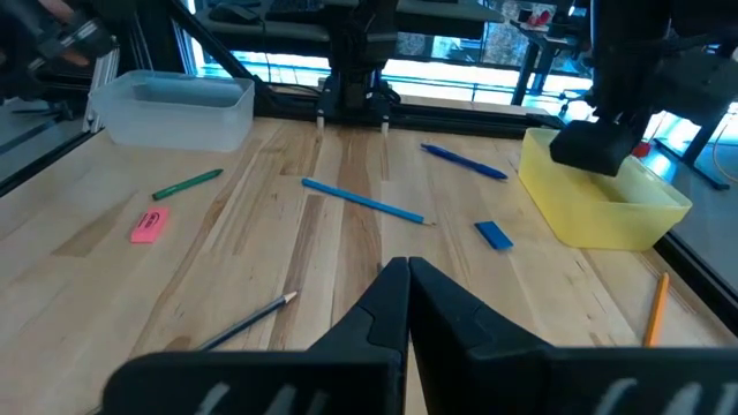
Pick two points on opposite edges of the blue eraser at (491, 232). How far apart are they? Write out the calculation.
True size ≈ 4.1 cm
Opposite edges: (482, 222), (505, 248)
Size in pixels = sqrt((505 - 482)^2 + (248 - 222)^2) = 35 px
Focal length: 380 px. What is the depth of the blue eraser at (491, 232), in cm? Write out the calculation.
Distance from the camera = focal length * true size / size in pixels = 380 * 4.1 / 35 = 44.5 cm
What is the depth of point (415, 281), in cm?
8.8
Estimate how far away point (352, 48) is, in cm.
56.4
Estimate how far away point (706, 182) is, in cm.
259.8
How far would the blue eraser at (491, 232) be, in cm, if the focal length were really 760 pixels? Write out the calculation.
Distance from the camera = focal length * true size / size in pixels = 760 * 4.1 / 35 = 89.0 cm
